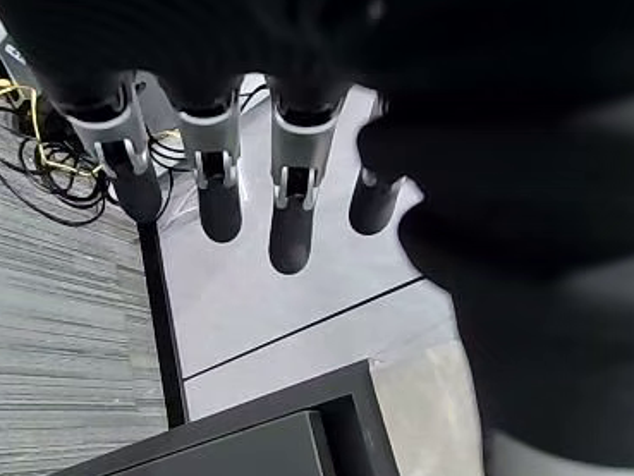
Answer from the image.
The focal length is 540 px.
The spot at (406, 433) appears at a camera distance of 28.7 cm.
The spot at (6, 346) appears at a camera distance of 73.4 cm.
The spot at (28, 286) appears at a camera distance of 81.1 cm.
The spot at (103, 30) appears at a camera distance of 7.2 cm.
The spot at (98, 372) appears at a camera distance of 85.1 cm.
